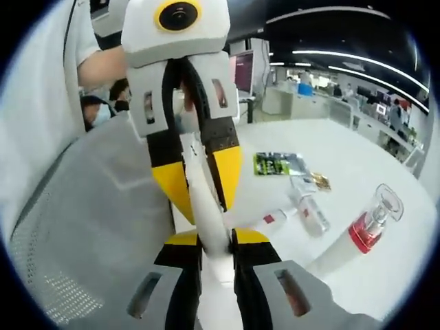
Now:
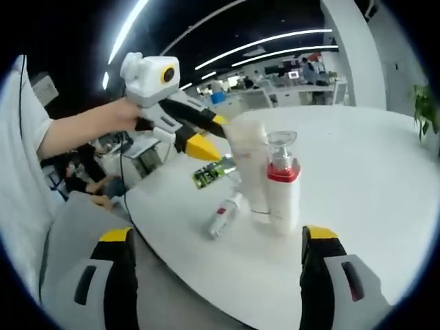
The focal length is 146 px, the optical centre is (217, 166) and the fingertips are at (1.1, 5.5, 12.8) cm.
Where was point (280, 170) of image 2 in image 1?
[365, 232]
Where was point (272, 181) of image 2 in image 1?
[350, 238]
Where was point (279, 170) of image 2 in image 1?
[364, 233]
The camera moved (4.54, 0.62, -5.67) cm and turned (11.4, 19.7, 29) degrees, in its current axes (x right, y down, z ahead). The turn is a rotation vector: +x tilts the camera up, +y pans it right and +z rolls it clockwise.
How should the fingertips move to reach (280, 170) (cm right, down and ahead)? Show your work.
In image 1: (365, 232)
Lens distortion: too large to triangulate
Estimated depth ≈ 15.9 cm
Right of the camera ≈ 7.3 cm
Down from the camera ≈ 0.5 cm
Offset = (right, down, depth) - fingertips = (7.3, 0.5, 15.9) - (1.1, 5.5, 12.8) = (6.2, -5.0, 3.1) cm
If I closed now, would that point be between the fingertips? no
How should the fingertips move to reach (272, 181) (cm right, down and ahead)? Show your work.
In image 1: (350, 238)
Lens distortion: too large to triangulate
Estimated depth ≈ 16.8 cm
Right of the camera ≈ 6.7 cm
Down from the camera ≈ 1.8 cm
Offset = (right, down, depth) - fingertips = (6.7, 1.8, 16.8) - (1.1, 5.5, 12.8) = (5.6, -3.7, 4.0) cm
If I closed now, would that point be between the fingertips? no
